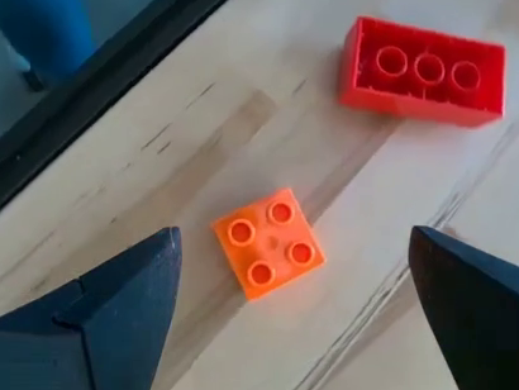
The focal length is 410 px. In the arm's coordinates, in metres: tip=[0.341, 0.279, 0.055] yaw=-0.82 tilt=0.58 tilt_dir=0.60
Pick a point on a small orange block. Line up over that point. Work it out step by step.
Small orange block: at (271, 247)
Spot straight below the gripper: (280, 247)
Error right in the picture ≈ -0.004 m
Error up in the picture ≈ 0.001 m
Picture right, in the arm's axes = (cos(yaw), sin(yaw)) = (cos(-0.82), sin(-0.82)) = (0.682, -0.731)
Picture up, in the arm's axes = (-sin(yaw), cos(yaw)) = (0.731, 0.682)
Move = error right · picture right + error up · picture up = -0.004 · (0.682, -0.731) + 0.001 · (0.731, 0.682) = (-0.002, 0.004) m
New position = tip + move = (0.341, 0.279) + (-0.002, 0.004) = (0.339, 0.283) m
Length of the move = √((-0.002)² + 0.004²) = 0.004 m
Lined up before the move (within 0.02 m)? 0.004 < 0.02, so yes
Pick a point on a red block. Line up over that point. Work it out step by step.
Red block: at (420, 72)
Spot straight below the gripper: (280, 247)
Error right in the picture ≈ 0.060 m
Error up in the picture ≈ 0.073 m
Picture right, in the arm's axes = (cos(yaw), sin(yaw)) = (cos(-0.82), sin(-0.82)) = (0.682, -0.731)
Picture up, in the arm's axes = (-sin(yaw), cos(yaw)) = (0.731, 0.682)
Move = error right · picture right + error up · picture up = 0.060 · (0.682, -0.731) + 0.073 · (0.731, 0.682) = (0.094, 0.006) m
New position = tip + move = (0.341, 0.279) + (0.094, 0.006) = (0.435, 0.285) m
Length of the move = √(0.094² + 0.006²) = 0.094 m
Lined up before the move (within 0.02 m)? 0.094 ≥ 0.02, so no
